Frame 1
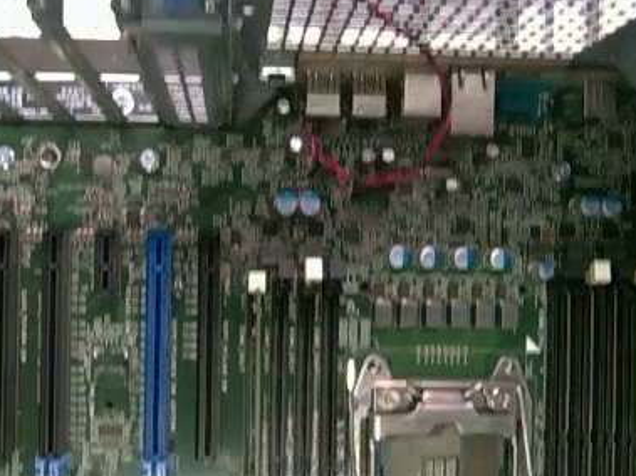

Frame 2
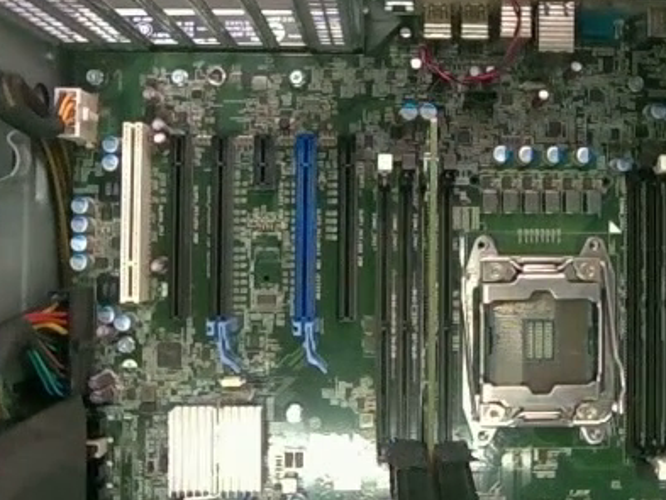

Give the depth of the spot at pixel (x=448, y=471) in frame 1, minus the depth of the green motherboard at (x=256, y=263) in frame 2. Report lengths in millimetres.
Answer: -66 millimeters.
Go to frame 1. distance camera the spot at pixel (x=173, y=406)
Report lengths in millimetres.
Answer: Approx. 260 millimeters.
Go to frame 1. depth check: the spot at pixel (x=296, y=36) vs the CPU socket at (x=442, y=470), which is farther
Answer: The CPU socket at (x=442, y=470).
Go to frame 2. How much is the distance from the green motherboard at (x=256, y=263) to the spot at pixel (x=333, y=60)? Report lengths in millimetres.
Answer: Approx. 108 millimeters.
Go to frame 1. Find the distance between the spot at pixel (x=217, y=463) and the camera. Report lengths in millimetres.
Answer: Approx. 261 millimeters.
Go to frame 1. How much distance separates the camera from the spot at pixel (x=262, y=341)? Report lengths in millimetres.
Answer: Approx. 266 millimeters.
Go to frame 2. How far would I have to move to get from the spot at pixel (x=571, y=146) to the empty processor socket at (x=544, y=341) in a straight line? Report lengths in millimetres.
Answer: Approx. 99 millimeters.
